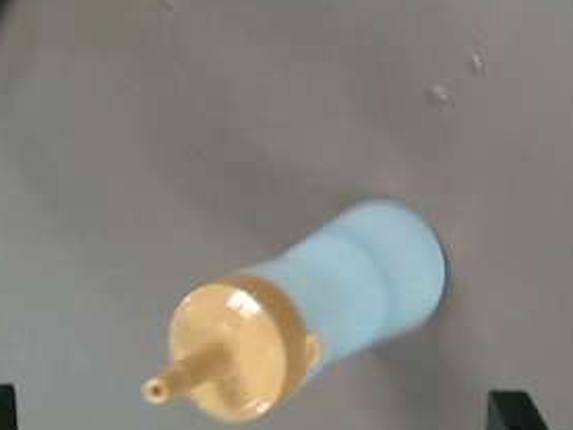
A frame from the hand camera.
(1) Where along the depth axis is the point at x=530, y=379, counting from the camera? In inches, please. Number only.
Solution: 16.3
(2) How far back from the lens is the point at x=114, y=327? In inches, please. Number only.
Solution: 22.0
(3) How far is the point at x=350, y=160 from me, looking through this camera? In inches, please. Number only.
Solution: 17.7
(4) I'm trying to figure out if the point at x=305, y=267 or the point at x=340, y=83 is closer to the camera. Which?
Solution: point at x=305, y=267
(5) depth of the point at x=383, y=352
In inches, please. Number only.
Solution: 18.0
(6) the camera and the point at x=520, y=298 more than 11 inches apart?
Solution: yes
